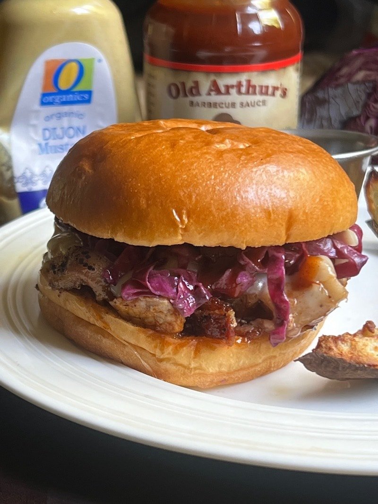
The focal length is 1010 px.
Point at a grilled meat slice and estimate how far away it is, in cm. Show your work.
Position in the image: (150, 313)
Edge pixels: (110, 302), (184, 322)
Size in pixels = √((184 − 110)² + (322 − 302)²) = 77 px
Actual size ≈ 2.7 cm
Depth = focal length × actual size / size in pixels = 1010 × 2.7 / 77 = 35.4 cm
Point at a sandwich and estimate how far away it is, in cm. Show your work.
Position in the image: (196, 248)
Edge pixels: (45, 255), (360, 240)
Size in pixels = √((360 − 45)² + (255 − 240)²) = 315 px
Actual size ≈ 11.2 cm
Depth = focal length × actual size / size in pixels = 1010 × 11.2 / 315 = 35.9 cm
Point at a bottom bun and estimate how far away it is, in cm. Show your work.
Position in the image: (163, 347)
Edge pixels: (42, 313), (284, 365)
Size in pixels = √((284 − 42)² + (365 − 313)²) = 248 px
Actual size ≈ 8.8 cm
Depth = focal length × actual size / size in pixels = 1010 × 8.8 / 248 = 35.8 cm
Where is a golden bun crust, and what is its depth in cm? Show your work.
Position in the image: (200, 185)
Edge pixels: (54, 180), (354, 192)
Size in pixels = √((354 − 54)² + (192 − 180)²) = 300 px
Actual size ≈ 10.4 cm
Depth = focal length × actual size / size in pixels = 1010 × 10.4 / 300 = 35.0 cm
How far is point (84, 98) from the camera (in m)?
0.521
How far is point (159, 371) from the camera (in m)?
0.357
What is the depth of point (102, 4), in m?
0.510
